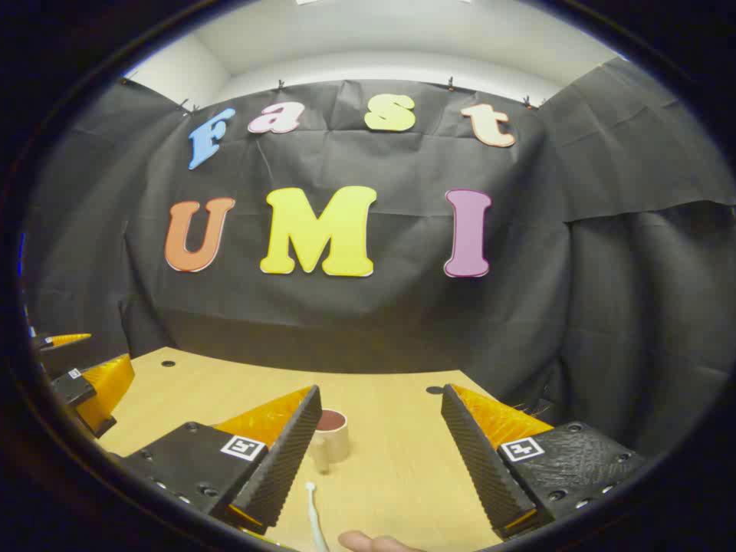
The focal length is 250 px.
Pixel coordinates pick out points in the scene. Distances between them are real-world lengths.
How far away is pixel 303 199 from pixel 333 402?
674 mm

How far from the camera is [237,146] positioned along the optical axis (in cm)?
72.1

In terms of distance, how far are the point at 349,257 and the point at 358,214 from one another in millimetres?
156

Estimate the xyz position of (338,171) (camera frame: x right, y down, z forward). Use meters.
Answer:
(-0.104, -0.395, 0.749)

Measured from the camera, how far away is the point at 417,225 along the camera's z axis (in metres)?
0.72

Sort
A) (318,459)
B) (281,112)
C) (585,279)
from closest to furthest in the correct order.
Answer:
(318,459), (585,279), (281,112)

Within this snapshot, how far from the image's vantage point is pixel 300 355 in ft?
2.32

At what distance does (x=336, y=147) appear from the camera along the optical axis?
29.76 inches

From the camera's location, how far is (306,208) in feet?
2.42

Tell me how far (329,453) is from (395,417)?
21.7cm

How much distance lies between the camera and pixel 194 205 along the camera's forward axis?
68.5cm

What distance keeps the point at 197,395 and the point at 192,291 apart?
378 mm

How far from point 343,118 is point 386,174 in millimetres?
349

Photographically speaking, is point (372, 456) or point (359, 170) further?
point (359, 170)

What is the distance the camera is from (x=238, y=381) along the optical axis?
1.817 ft

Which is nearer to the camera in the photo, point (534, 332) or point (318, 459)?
point (318, 459)

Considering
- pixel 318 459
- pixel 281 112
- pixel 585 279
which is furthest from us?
pixel 281 112

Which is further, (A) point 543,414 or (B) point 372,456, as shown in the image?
(A) point 543,414

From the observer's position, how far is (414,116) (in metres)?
0.77

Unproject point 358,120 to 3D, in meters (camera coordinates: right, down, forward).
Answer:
(-0.050, -0.672, 0.763)

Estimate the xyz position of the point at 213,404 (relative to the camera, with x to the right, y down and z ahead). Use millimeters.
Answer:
(-370, 332, 413)

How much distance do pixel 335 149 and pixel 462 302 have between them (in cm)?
72.6

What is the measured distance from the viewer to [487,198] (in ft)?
2.30
